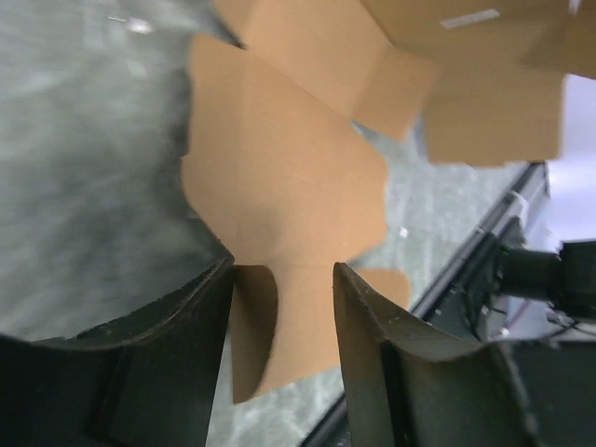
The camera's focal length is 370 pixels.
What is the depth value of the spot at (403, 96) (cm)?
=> That's 24.4cm.
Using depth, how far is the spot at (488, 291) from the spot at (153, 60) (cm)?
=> Best guess: 43.4cm.
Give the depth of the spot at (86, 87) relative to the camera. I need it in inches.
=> Looks like 5.6in.
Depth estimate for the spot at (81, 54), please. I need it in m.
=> It's about 0.140m away.
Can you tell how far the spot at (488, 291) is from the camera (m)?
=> Depth: 0.438m.
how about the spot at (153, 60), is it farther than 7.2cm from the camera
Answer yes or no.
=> Yes.
